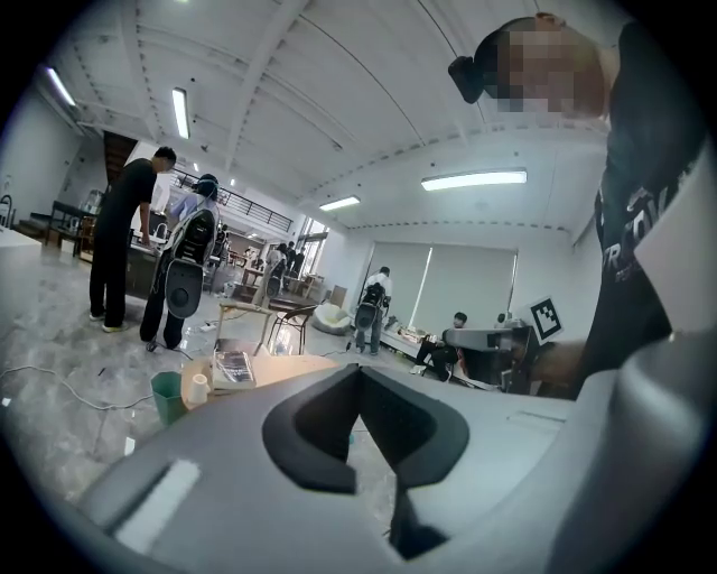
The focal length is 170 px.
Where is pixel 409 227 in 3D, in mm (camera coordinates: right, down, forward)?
(1288, -1417, 3956)

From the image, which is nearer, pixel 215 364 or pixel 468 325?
pixel 215 364

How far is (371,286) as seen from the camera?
113.78 inches

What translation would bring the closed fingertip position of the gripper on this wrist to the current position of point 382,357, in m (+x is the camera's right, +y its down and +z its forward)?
(0.474, 1.331, 2.943)

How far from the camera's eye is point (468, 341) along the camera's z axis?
0.221 metres

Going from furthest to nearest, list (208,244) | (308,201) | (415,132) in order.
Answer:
(308,201) > (415,132) > (208,244)

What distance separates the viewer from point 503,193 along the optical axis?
69.67 inches

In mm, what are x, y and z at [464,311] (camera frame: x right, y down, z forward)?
(2064, 516, 2927)

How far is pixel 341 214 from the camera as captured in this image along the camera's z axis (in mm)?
4512

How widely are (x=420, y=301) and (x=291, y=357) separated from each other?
10.155ft

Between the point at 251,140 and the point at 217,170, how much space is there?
4.965 feet

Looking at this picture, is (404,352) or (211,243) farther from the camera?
(404,352)

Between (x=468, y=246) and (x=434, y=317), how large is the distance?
5.394ft

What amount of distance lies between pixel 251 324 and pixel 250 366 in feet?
6.865

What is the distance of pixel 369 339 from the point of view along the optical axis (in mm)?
3210

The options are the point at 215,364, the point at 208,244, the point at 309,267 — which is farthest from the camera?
the point at 309,267

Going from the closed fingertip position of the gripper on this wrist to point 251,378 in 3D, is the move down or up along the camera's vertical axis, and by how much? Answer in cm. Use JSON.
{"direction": "down", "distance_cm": 36.7}

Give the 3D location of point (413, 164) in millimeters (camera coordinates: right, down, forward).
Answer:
(778, -1650, 1973)

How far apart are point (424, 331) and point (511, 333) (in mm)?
3500

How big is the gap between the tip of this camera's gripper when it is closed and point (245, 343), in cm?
136.4

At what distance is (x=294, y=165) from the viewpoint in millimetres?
2690

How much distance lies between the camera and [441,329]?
10.299ft

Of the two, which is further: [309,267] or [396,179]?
[309,267]

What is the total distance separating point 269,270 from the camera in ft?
10.046

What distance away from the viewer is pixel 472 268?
2.974 m

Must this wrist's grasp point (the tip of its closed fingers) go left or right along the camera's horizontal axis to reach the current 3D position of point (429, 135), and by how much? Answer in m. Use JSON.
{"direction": "right", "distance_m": 0.801}

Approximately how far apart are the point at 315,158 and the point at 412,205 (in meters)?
1.979
